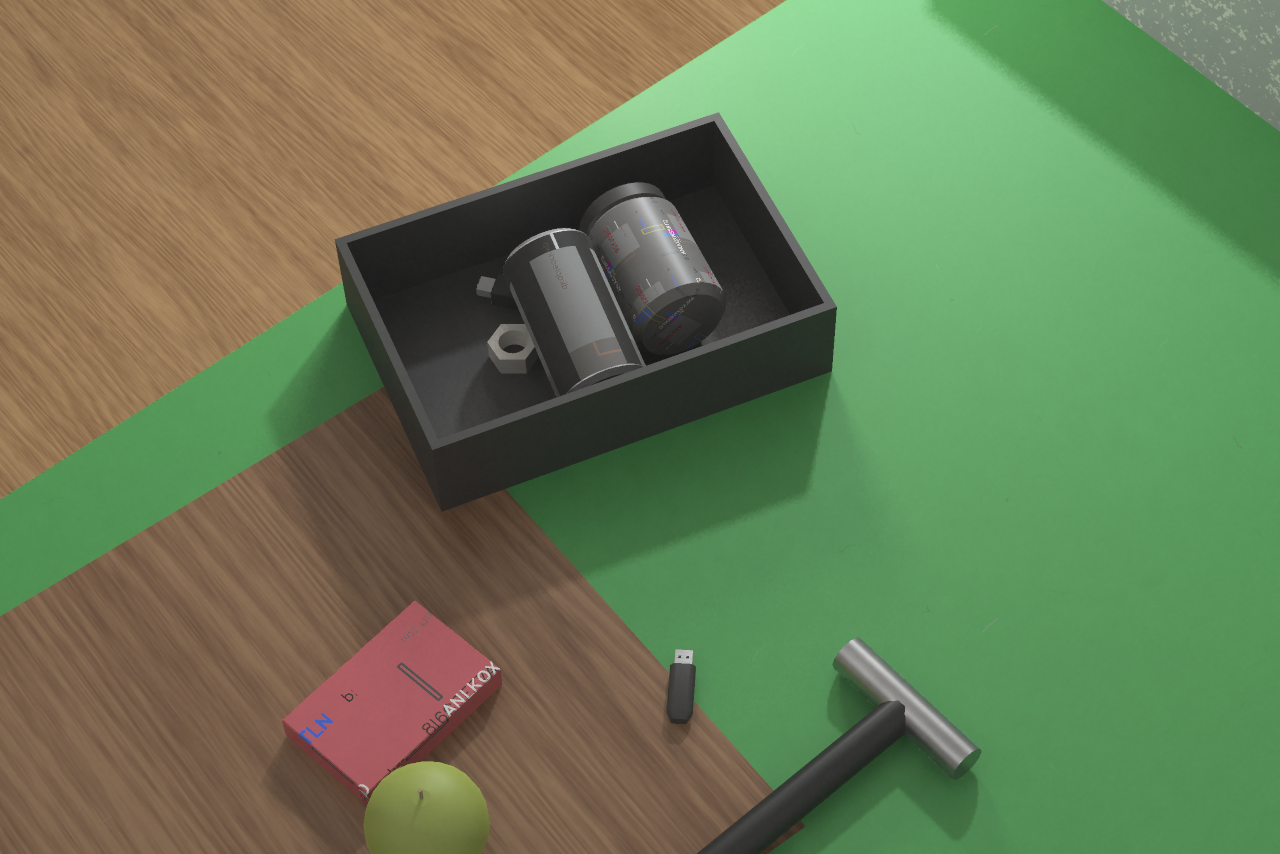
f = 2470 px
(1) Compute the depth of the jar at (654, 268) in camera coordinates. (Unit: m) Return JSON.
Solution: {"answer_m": 1.74}
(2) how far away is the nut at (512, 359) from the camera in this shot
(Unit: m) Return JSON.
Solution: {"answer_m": 1.76}
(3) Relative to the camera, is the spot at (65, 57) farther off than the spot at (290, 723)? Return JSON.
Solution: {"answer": true}
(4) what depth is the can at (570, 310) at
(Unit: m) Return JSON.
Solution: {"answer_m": 1.72}
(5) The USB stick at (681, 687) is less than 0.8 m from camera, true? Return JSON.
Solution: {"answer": false}
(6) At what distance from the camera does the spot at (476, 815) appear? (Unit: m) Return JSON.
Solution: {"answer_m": 1.52}
